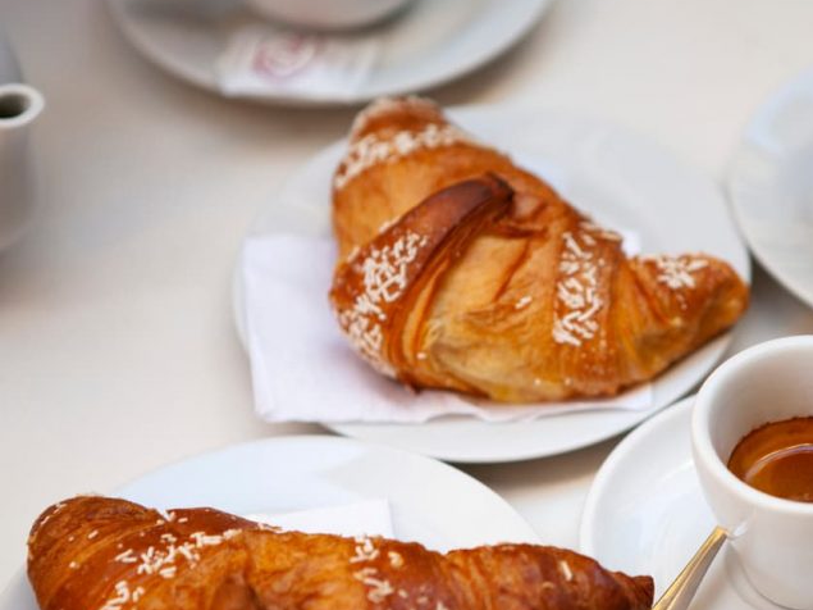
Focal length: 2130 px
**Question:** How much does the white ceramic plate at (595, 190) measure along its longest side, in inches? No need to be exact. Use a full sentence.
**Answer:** Judging from the image, the white ceramic plate at (595, 190) is about 6 inches long.

